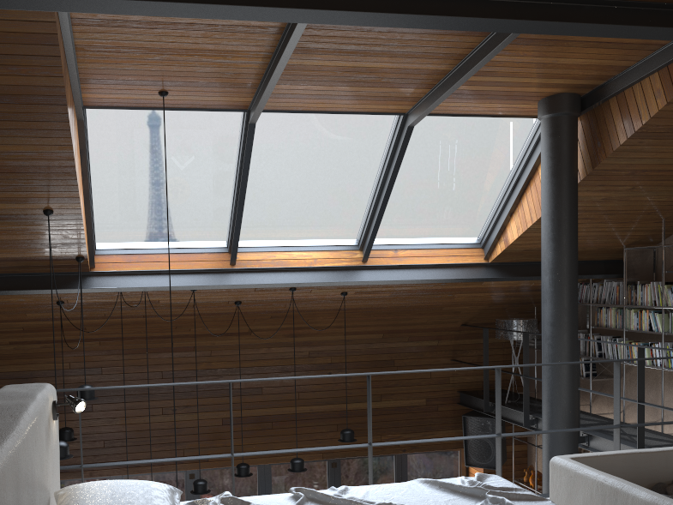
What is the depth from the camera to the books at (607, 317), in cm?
811.8
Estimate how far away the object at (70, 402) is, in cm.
322.4
